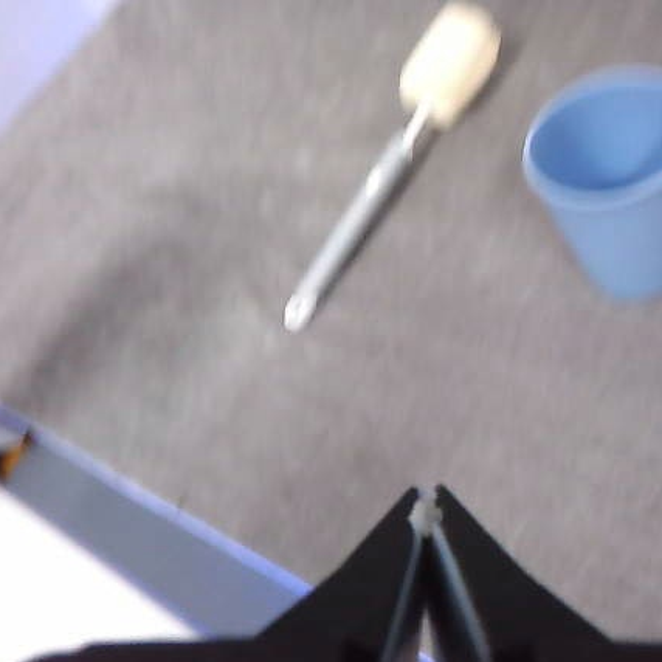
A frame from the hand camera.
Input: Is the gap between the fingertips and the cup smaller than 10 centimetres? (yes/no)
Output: No
